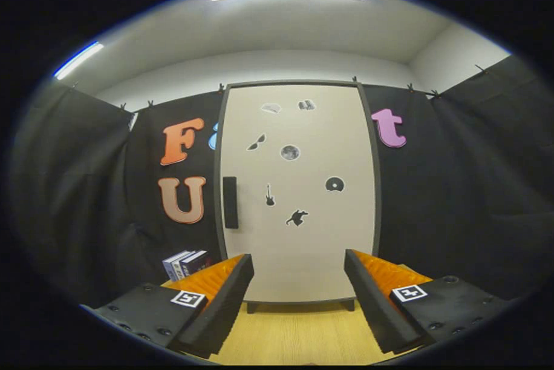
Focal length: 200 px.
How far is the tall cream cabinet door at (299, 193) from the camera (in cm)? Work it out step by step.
True size ≈ 35.7 cm
Opposite edges: (236, 193), (376, 193)
Size in pixels = 376 - 236 = 140 px
Depth = focal length × true size / size in pixels = 200 × 35.7 / 140 = 51.0 cm
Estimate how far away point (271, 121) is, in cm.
48.7
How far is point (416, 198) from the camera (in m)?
1.027
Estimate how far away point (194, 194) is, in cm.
102.5
